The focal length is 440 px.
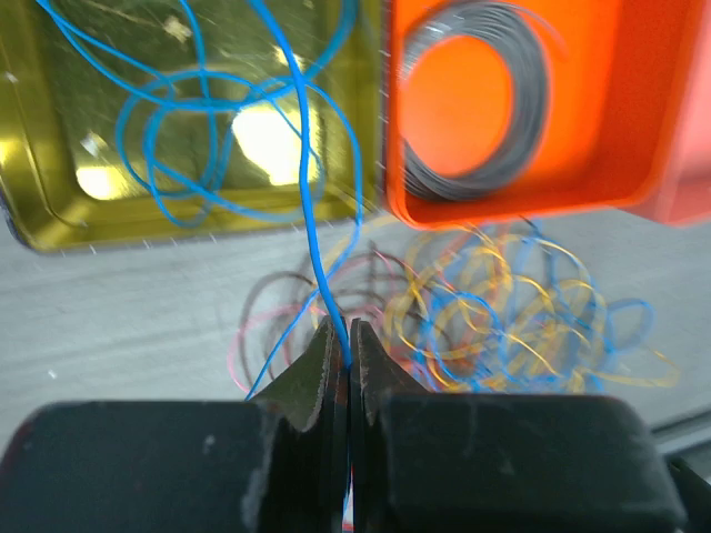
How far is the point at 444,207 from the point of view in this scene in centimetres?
28.1

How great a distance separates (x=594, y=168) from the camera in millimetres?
320

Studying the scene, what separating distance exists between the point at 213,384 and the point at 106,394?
66 mm

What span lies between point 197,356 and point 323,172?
146 millimetres

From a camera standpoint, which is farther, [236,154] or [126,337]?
[126,337]

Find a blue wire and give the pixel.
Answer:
(306, 211)

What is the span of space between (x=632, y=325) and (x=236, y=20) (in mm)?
423

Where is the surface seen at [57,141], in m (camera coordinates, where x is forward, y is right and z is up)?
(0.215, -0.150, 0.064)

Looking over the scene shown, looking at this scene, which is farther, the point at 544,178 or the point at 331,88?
the point at 544,178

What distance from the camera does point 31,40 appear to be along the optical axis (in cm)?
20.0

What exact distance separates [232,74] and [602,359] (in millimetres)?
407

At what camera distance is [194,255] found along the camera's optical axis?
0.860 feet

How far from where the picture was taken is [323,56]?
239 millimetres

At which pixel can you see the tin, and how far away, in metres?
(78, 228), 0.220 metres

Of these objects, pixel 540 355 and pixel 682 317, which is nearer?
pixel 540 355

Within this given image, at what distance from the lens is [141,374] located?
11.01 inches

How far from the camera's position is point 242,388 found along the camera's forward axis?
1.007 feet

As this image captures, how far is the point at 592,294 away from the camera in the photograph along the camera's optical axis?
0.383 meters

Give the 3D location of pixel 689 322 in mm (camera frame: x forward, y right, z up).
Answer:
(443, 342, -55)
